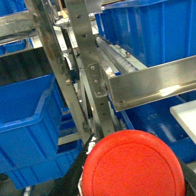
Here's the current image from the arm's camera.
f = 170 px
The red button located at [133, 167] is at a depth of 6 centimetres.
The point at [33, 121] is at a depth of 42 centimetres.
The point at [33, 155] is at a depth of 47 centimetres.
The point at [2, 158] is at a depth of 46 centimetres.
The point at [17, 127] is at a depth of 41 centimetres.
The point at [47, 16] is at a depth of 42 centimetres.
